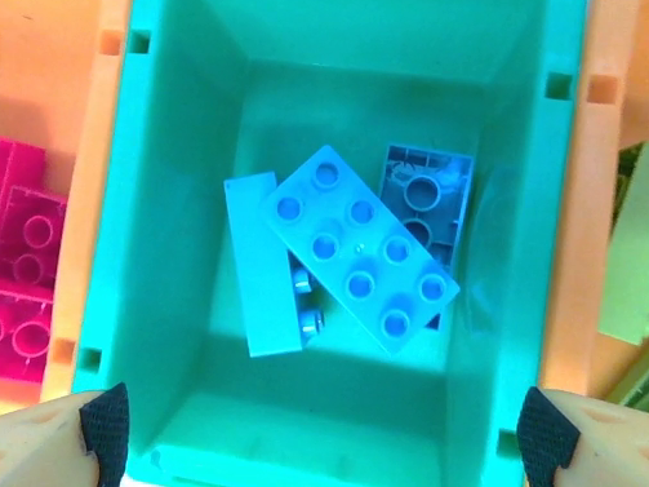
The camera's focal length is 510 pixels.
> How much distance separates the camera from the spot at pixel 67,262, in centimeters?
14.2 cm
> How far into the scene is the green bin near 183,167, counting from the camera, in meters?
0.166 m
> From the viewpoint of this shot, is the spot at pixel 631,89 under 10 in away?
yes
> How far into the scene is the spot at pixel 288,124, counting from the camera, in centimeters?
20.8 cm
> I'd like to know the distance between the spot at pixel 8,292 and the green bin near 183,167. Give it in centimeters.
7.8 cm
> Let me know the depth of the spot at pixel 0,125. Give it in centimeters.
22.8 cm
